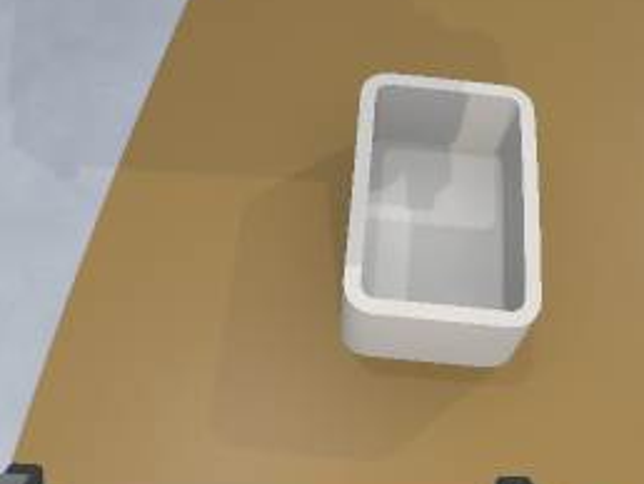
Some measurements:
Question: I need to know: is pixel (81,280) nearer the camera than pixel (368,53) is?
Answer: yes

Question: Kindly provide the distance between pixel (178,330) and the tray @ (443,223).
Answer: ~4.3 inches

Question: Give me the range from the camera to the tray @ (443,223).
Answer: ~12.3 inches

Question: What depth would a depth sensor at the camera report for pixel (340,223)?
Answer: ~12.5 inches

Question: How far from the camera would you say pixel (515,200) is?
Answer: ~11.5 inches

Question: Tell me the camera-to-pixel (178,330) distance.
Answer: ~11.6 inches

